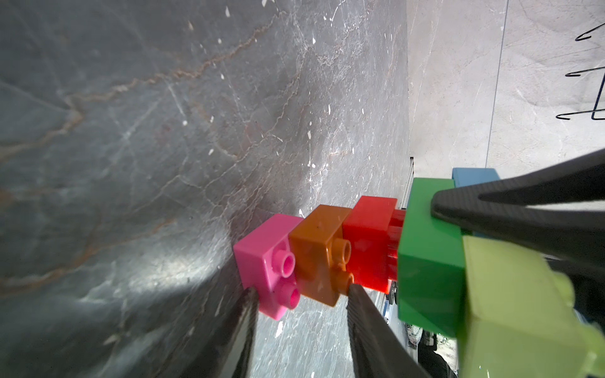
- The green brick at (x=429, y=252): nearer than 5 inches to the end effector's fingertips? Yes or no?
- Yes.
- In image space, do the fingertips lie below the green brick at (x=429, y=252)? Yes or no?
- Yes.
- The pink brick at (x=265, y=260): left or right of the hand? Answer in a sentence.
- The lateral correction needed for the pink brick at (x=265, y=260) is to the left.
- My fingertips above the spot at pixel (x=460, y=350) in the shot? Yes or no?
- Yes.
